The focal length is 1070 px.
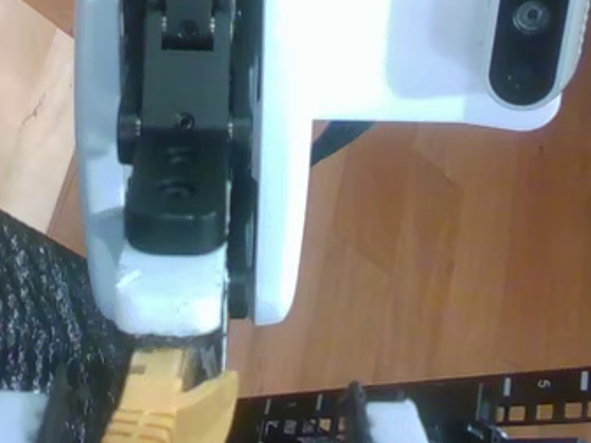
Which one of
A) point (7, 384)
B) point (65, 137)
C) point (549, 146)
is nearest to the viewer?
point (7, 384)

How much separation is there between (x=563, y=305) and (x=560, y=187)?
0.32m

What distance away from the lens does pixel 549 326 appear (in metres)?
2.76

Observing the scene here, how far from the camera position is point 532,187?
9.230 feet

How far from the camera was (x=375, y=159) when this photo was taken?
233.0cm

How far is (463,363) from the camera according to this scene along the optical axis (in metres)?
2.46

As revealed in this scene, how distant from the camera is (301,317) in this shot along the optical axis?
6.806 ft

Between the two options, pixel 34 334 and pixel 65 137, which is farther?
pixel 65 137

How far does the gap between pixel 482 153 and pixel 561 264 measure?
41.8 cm

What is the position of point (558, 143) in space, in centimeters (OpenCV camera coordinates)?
(70.7, -21.3, 296.4)

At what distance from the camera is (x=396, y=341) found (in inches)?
89.85

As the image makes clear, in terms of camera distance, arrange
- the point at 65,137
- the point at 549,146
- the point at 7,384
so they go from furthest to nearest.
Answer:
the point at 549,146 → the point at 65,137 → the point at 7,384

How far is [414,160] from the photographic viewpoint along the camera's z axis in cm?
243.8

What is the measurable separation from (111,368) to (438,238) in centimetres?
190.5

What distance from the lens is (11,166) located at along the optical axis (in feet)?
2.31

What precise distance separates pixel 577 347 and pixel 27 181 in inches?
92.78

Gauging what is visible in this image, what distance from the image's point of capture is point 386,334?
226.0 cm

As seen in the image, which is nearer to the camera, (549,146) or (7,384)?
(7,384)

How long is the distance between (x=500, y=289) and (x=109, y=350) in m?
2.10

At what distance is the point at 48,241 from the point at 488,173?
2.17 meters

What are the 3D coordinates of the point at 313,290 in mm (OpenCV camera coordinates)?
(36, 136, 2112)

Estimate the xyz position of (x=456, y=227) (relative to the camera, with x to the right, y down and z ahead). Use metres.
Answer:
(0.370, 0.013, 2.518)
